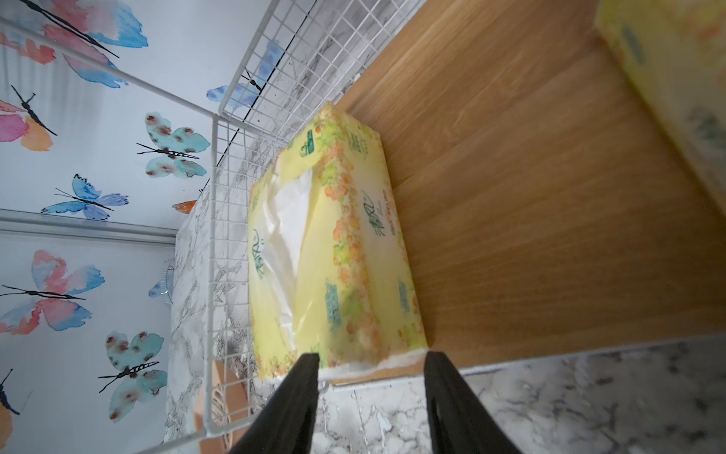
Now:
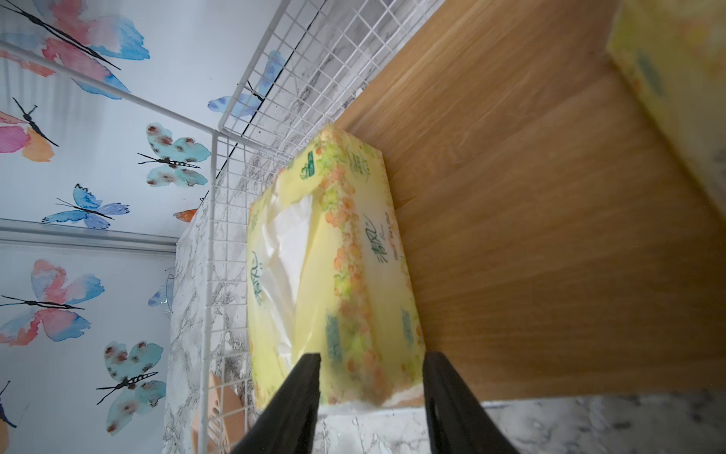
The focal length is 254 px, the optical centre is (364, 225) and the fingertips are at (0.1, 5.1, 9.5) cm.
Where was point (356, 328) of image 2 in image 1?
[354, 293]
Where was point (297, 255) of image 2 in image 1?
[297, 229]
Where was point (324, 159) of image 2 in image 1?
[323, 136]
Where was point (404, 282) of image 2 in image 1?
[401, 256]
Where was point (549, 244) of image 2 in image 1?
[539, 214]
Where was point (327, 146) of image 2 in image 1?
[326, 125]
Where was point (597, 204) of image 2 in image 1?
[584, 173]
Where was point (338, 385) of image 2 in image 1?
[337, 348]
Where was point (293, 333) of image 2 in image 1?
[294, 304]
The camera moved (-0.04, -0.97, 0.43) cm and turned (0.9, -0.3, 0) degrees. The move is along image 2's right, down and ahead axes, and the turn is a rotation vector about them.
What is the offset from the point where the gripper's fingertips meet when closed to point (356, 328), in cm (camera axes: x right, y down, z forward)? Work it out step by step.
In image 1: (354, 293)
Lens distortion: small, but non-square pixels can throw off triangulation
Depth by eye ≈ 9.8 cm
Right of the camera ≈ -0.3 cm
Down from the camera ≈ 3.7 cm
From the fingertips = (right, down, depth) − fingertips = (-0.3, 3.7, 9.8) − (0.1, 5.1, 9.5) = (-0.4, -1.4, 0.3) cm
Between the fingers? maybe
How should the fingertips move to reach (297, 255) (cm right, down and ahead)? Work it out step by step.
In image 1: (297, 229)
Lens distortion: small
With the camera's turn undone = (297, 229) rotated by (-0.9, 0.3, 0) degrees = (298, 233)
Shift in y = 233 − 255 = -22 px
Pixels from centre = 233 − 225 = 8 px
Depth = (focal length × move down − pixels from centre × move ahead) ÷ shift = (254 × (-0.97) − 8 × 0.43) ÷ (-22) = (-246.38 − 3.44) ÷ (-22) = -249.82 ÷ (-22) = 11.4 cm
Right of the camera = (x − centre x) × depth ÷ focal length = (297 − 364) × 11.4 ÷ 254 = -3.0 cm
Down from the camera = (y − centre y) × depth ÷ focal length = (255 − 225) × 11.4 ÷ 254 = 1.3 cm
From the fingertips = (right, down, depth) − fingertips = (-3.0, 1.3, 11.4) − (0.1, 5.1, 9.5) = (-3.1, -3.8, 1.9) cm
Between the fingers? no
